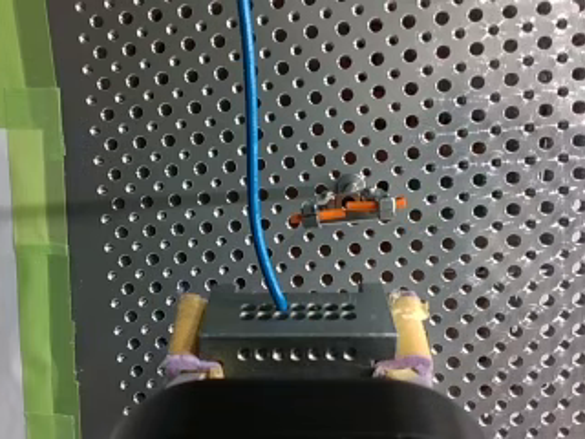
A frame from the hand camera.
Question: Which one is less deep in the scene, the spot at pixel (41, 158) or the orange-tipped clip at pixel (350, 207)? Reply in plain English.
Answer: The nearer one is the orange-tipped clip at pixel (350, 207).

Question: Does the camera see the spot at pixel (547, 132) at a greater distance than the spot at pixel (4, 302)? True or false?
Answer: False.

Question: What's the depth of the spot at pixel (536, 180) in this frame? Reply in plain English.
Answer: The spot at pixel (536, 180) sits about 33.4 centimetres away.

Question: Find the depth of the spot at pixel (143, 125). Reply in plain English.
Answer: Close to 35.7 centimetres.

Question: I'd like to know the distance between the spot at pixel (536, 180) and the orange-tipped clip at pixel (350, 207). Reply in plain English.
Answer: I get 18.5 centimetres.

